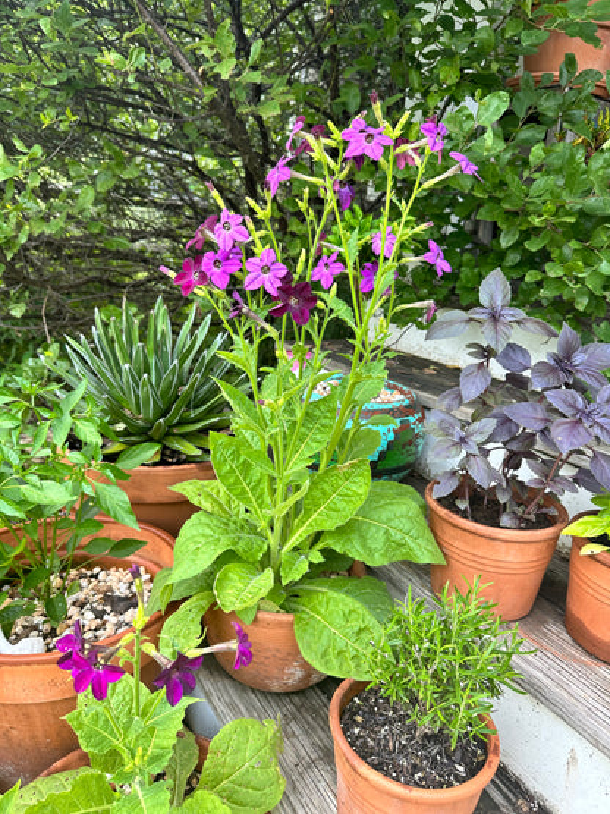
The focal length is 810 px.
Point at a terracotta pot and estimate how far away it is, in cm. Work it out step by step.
Position in the image: (84, 759)
Endpoints: (38, 775), (208, 748)
Apparent size = sqrt((208 - 38)**2 + (775 - 748)**2) = 172 px
Real size ~ 20.1 cm
Depth = focal length * real size / apparent size = 810 * 20.1 / 172 = 94.7 cm
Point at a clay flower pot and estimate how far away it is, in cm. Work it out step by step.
Position in the image: (493, 558)
Endpoints: (434, 537), (543, 574)
Apparent size = sqrt((543 - 434)**2 + (574 - 537)**2) = 115 px
Real size ~ 15.3 cm
Depth = focal length * real size / apparent size = 810 * 15.3 / 115 = 107.8 cm
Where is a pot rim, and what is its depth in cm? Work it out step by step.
Position in the image: (395, 785)
Endpoints: (330, 725), (484, 786)
Apparent size = sqrt((484 - 330)**2 + (786 - 725)**2) = 166 px
Real size ~ 16.7 cm
Depth = focal length * real size / apparent size = 810 * 16.7 / 166 = 81.5 cm
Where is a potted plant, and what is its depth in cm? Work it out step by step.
Position in the image: (282, 426)
Endpoints: (269, 685), (374, 96)
Apparent size = sqrt((374 - 269)**2 + (685 - 96)**2) = 598 px
Real size ~ 76.2 cm
Depth = focal length * real size / apparent size = 810 * 76.2 / 598 = 103.2 cm
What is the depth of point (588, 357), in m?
1.023
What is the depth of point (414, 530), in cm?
106.6
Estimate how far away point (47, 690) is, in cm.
96.8
